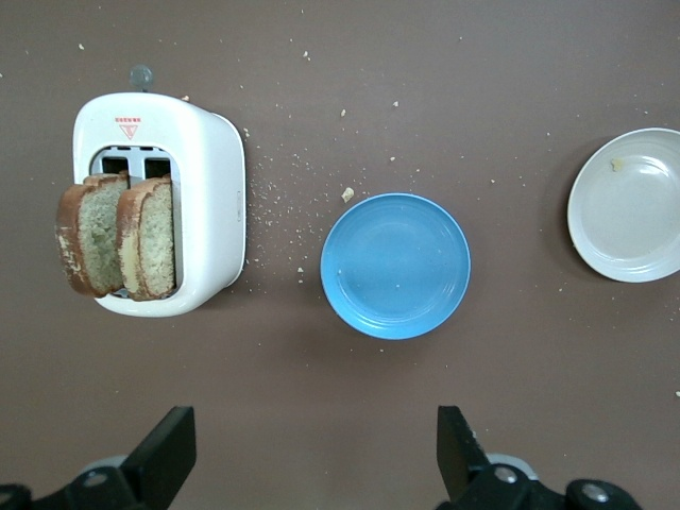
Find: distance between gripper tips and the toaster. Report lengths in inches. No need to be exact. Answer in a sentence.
The toaster is 13 inches away.
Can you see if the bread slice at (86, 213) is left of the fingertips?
yes
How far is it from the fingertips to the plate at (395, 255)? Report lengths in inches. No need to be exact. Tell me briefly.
16 inches from the fingertips.
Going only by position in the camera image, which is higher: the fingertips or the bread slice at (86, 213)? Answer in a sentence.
The bread slice at (86, 213) is higher in the camera image.
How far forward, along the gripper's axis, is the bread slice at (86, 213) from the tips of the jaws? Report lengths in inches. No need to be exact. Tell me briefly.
Approx. 7 inches.
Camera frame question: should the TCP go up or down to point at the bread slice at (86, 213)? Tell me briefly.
Up, in the image.
